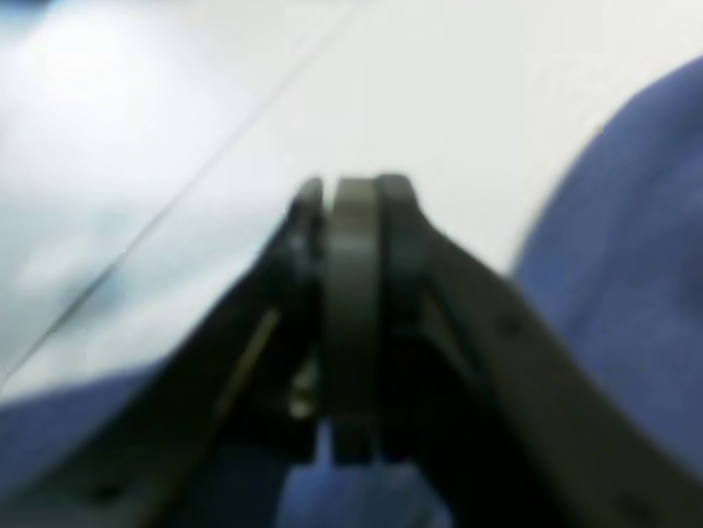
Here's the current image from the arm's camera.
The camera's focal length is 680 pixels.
Query: How far off is pixel 243,348 from whoever took this picture?
Result: 8.0 cm
Query: Is pixel 307,259 or is pixel 279,186 the farther one from the camera?
Result: pixel 279,186
Query: Which sits closer to the camera, pixel 120,340 or pixel 556,282, in this frame?
Result: pixel 556,282
Query: Please tell me the depth of pixel 434,304 as seen from the camera.
Result: 8.8 cm
Query: Need depth of pixel 80,152 from the camera.
Result: 27.8 cm
